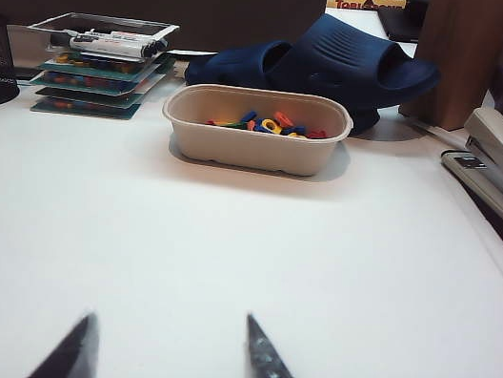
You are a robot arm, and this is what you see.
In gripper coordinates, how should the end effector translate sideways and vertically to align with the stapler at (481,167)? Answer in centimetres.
The gripper should go 27.1 centimetres to the right and 16.0 centimetres down.

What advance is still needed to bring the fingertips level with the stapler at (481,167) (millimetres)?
Roughly 300 millimetres ahead of the tips.

